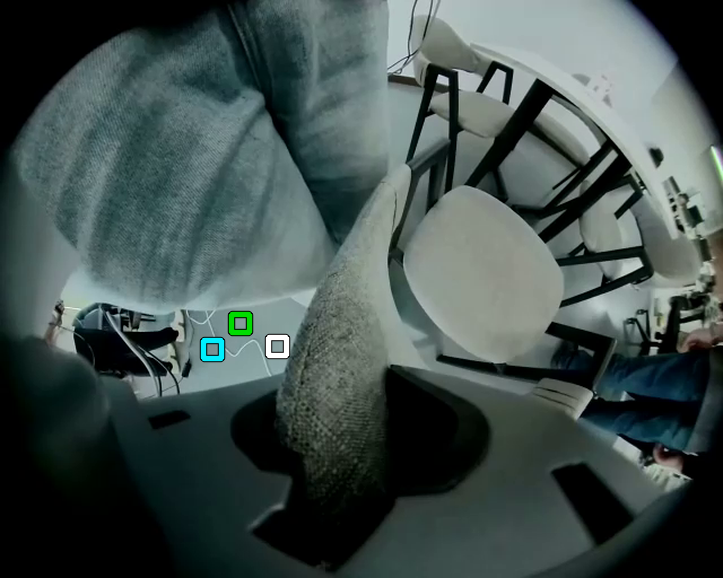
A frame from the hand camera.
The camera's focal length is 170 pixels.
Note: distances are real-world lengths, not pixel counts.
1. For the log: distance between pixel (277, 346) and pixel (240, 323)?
10.9 inches
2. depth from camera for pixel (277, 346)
32.2 inches
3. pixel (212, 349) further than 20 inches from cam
Yes
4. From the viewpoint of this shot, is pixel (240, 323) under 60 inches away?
Yes
